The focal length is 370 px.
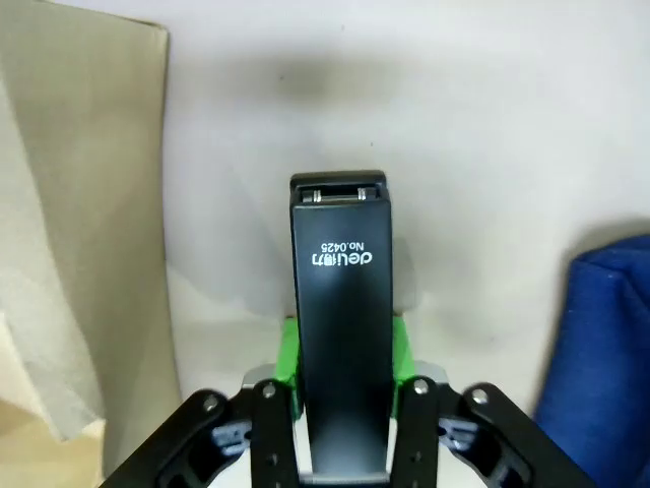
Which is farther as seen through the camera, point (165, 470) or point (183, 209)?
point (183, 209)

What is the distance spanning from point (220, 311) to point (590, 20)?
193 millimetres

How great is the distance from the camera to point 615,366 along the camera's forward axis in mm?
127

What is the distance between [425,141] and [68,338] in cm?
12.3

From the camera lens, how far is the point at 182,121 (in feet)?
0.384

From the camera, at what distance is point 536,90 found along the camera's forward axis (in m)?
0.109

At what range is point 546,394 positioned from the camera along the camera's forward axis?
0.159 m

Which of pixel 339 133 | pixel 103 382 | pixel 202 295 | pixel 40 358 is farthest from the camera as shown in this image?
pixel 202 295

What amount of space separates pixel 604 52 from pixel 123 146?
17.6cm

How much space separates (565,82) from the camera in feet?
0.351

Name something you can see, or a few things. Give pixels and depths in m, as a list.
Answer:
- black stapler (340, 296): 0.105 m

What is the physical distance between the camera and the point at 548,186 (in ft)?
0.406

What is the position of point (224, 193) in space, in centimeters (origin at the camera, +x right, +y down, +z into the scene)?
(-3.6, -2.1, 12.8)

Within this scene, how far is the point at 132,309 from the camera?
11.2cm

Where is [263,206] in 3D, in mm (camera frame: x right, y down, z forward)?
(-22, -16, 130)

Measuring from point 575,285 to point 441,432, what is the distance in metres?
0.089

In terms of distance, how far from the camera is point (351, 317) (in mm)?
106

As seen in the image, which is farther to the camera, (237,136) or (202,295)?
(202,295)
